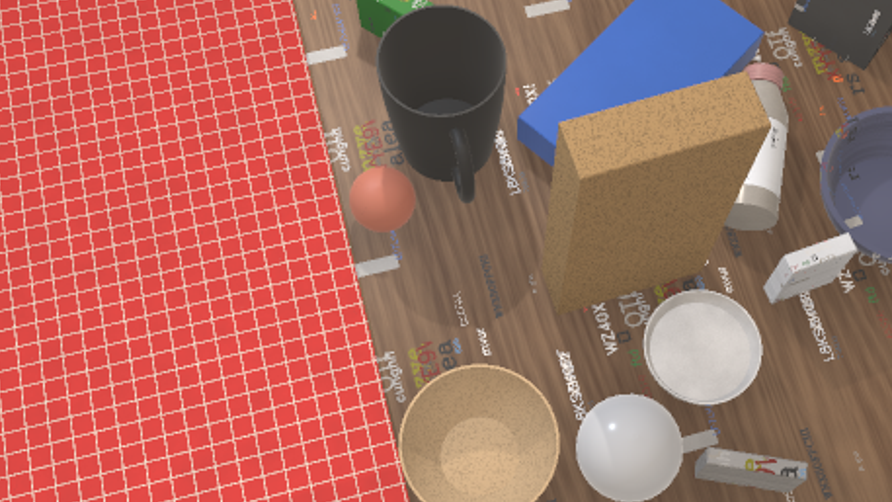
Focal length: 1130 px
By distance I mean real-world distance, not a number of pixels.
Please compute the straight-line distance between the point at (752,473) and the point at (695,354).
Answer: 0.098 metres
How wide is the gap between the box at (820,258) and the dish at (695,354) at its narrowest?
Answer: 0.023 metres
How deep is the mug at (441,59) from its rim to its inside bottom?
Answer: 0.110 metres
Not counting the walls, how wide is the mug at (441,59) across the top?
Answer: 0.081 metres
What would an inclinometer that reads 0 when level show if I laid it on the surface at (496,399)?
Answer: 53 degrees
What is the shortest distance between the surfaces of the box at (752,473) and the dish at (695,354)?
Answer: 0.035 metres
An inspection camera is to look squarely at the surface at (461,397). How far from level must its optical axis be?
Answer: 35 degrees
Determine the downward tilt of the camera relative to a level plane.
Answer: 68 degrees
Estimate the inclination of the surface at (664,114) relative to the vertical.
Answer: 90 degrees
